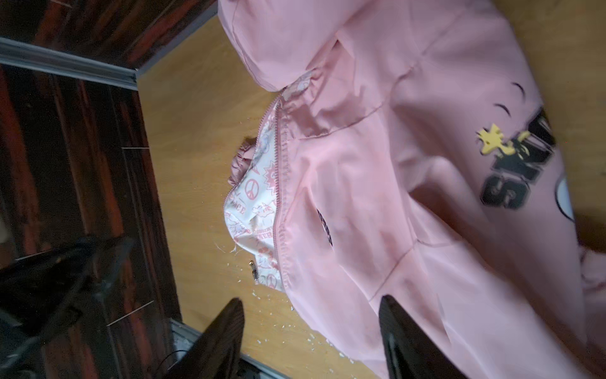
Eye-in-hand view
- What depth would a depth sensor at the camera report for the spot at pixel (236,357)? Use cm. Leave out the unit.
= 8.9
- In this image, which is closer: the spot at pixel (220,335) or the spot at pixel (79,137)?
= spot at pixel (220,335)
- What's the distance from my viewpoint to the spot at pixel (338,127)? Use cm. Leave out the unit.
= 25.9
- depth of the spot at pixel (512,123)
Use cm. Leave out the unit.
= 17.9
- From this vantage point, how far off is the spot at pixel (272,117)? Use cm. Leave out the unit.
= 31.4
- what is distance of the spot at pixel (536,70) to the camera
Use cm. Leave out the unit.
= 20.2
